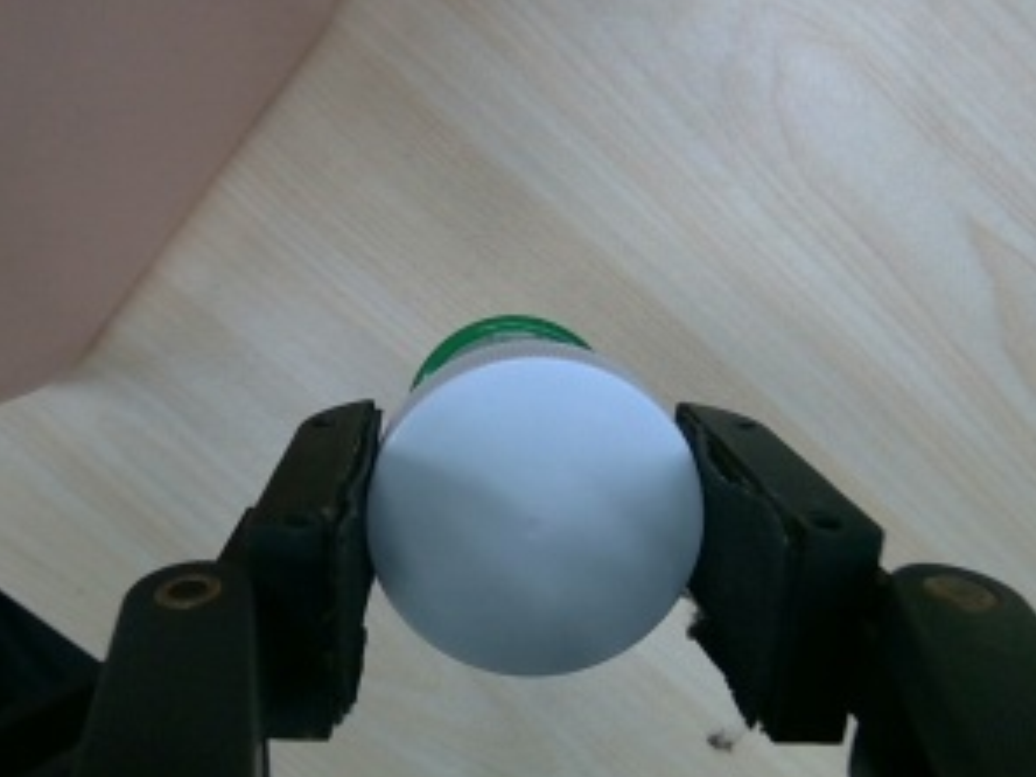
Query: Need depth of the white round cap at [533, 509] from the camera. Measure in cm. Just the number.
Result: 9
Query: How wide is the white round cap at [533, 509], for grasping purposes? Measure in cm. Just the number.
Result: 4
